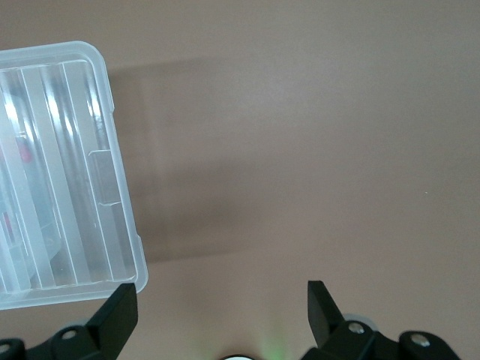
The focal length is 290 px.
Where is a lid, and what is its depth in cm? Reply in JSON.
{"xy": [80, 183], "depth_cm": 51.4}
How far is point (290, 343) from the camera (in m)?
0.701
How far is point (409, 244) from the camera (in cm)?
65.0
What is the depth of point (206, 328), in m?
0.691
